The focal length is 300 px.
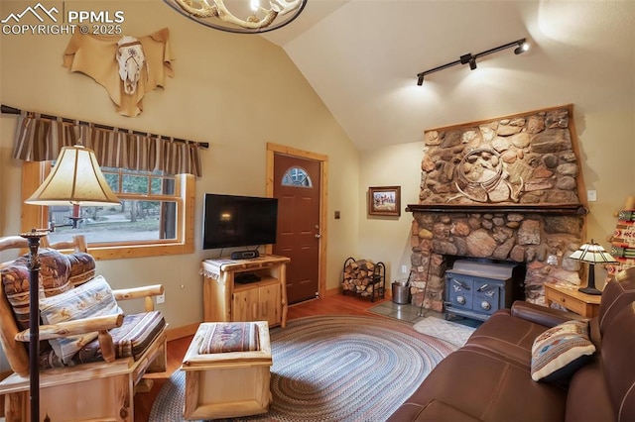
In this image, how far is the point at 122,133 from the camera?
2.56m

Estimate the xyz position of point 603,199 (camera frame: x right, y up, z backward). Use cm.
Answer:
(289, 12, -299)

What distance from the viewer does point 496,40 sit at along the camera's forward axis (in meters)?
2.82

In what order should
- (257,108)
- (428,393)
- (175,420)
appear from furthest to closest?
(257,108)
(175,420)
(428,393)

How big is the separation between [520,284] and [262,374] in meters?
3.24

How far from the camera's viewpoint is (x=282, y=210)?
3.92 m

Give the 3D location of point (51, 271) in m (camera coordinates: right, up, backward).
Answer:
(-1.64, -0.38, -1.83)

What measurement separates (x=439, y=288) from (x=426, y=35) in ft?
9.93

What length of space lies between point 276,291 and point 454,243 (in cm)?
232

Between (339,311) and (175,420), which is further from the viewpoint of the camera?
(339,311)

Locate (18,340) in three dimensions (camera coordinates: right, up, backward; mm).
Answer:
(-1501, -650, -1485)

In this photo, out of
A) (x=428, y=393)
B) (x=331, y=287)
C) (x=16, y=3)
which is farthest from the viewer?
(x=331, y=287)

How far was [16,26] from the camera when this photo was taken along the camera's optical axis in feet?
7.13

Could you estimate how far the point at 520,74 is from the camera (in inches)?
120

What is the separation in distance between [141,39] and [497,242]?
4250 mm

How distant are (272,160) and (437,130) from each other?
2264 millimetres

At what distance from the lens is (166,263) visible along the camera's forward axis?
9.48 feet

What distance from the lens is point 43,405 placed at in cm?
159

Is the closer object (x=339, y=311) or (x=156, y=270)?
(x=156, y=270)

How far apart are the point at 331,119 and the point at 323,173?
876 mm

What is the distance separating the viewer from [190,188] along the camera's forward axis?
9.86 ft

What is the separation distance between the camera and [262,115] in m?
3.64

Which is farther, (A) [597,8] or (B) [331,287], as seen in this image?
(B) [331,287]
